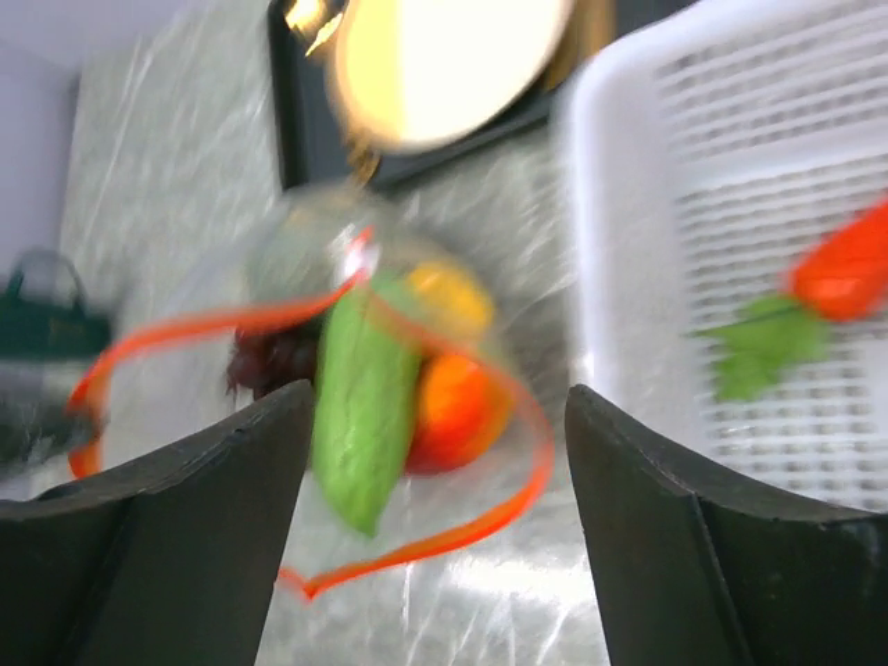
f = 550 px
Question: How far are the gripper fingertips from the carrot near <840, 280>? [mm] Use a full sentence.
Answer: The gap from the gripper tips to the carrot near <840, 280> is around 228 mm.

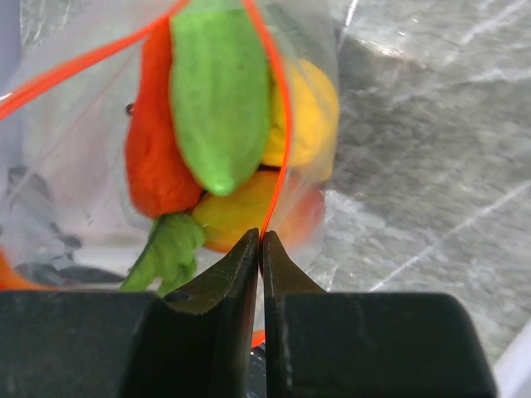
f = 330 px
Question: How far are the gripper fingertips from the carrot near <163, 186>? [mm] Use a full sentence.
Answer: The gap from the gripper tips to the carrot near <163, 186> is around 49 mm.

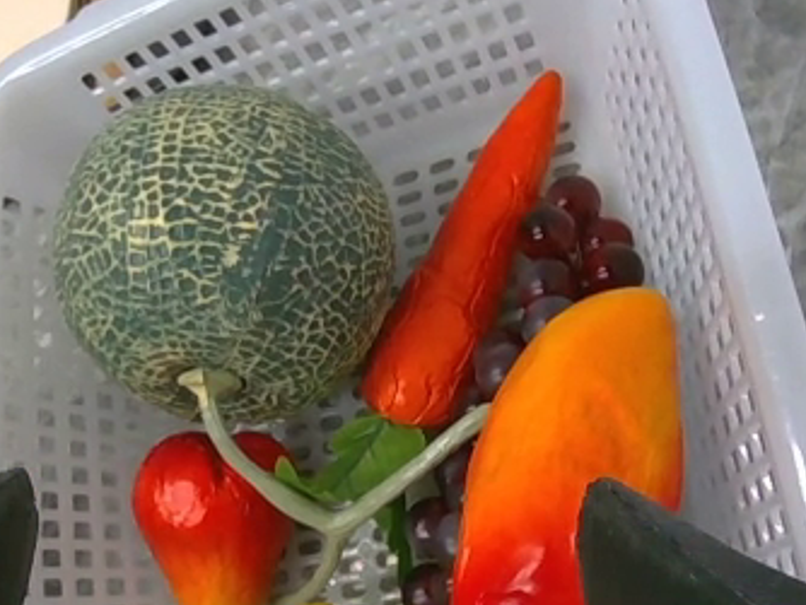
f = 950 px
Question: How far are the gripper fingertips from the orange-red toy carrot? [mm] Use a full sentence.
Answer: The gap from the gripper tips to the orange-red toy carrot is around 198 mm.

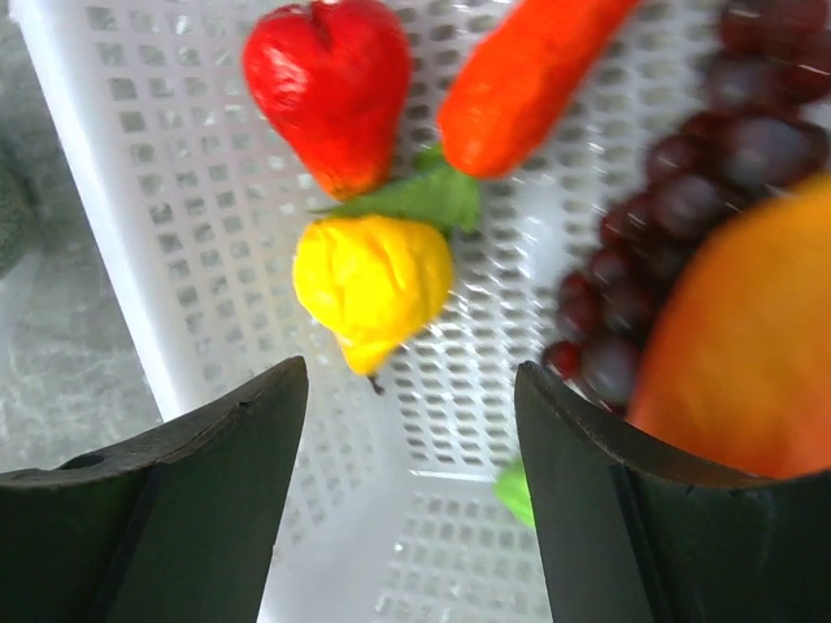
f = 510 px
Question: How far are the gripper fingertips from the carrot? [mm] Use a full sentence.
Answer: The gap from the gripper tips to the carrot is around 105 mm.

